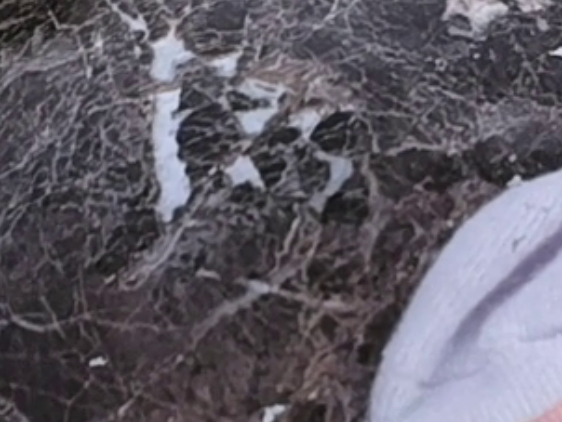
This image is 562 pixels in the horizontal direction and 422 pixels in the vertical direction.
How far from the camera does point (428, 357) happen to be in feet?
0.29

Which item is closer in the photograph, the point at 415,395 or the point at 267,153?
the point at 415,395

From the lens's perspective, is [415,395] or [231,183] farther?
[231,183]

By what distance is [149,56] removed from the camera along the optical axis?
125 millimetres

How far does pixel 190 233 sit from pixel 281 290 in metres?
0.02

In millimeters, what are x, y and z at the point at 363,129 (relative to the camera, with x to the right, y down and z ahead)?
(16, -16, 123)

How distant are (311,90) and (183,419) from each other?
0.07 metres

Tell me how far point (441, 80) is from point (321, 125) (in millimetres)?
28

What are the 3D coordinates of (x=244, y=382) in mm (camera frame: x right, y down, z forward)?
(-7, 29, 108)

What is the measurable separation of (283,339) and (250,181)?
30mm

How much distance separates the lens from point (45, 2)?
0.13 meters

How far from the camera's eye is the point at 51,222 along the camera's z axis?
0.375ft

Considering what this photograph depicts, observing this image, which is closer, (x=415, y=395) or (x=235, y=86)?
(x=415, y=395)

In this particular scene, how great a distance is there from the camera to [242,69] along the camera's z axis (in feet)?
0.41

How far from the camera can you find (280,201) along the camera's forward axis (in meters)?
0.12

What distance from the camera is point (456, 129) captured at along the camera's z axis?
0.407ft

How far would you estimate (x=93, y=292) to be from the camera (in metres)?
0.11

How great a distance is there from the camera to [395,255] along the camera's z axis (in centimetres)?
11.6

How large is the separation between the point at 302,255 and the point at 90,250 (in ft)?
0.13

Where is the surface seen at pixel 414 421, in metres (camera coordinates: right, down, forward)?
(0.018, 0.030, 0.086)
